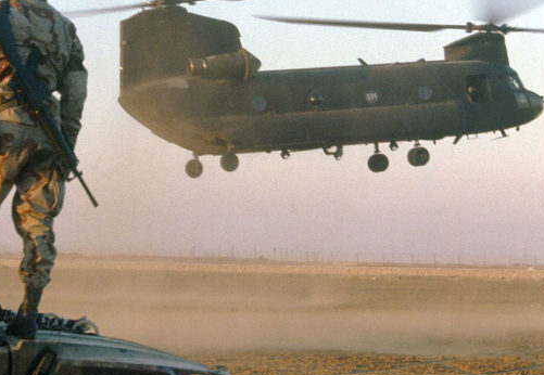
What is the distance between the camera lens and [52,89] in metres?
5.91

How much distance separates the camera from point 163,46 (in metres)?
23.8

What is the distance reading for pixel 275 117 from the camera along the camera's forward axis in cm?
2347

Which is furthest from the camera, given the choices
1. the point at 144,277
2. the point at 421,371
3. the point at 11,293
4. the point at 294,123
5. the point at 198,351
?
the point at 144,277

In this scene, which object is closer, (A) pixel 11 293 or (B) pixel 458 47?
(B) pixel 458 47

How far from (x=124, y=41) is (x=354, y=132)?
598 centimetres

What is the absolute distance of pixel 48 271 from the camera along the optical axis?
5.43 meters

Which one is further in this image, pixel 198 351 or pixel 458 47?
pixel 458 47

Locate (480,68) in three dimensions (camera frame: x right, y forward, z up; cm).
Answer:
(526, 2555, 300)

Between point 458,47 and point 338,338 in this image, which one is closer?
point 338,338

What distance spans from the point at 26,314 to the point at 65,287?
127 feet

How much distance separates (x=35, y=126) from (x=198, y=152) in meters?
18.6

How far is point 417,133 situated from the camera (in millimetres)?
25025

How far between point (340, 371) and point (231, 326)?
33.4ft

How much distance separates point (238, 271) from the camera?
64536 millimetres

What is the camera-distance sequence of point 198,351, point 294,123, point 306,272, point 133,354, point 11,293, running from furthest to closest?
point 306,272, point 11,293, point 294,123, point 198,351, point 133,354

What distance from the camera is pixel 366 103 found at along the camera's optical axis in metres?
24.3

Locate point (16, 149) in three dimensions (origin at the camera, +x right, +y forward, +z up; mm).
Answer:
(-1398, 5455, 211)

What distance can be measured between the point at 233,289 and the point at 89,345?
38792mm

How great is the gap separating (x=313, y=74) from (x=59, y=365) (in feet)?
65.3

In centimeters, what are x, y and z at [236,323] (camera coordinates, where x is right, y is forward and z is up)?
(-95, 2643, -360)

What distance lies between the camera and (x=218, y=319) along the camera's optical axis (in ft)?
92.0

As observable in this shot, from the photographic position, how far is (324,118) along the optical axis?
2378cm
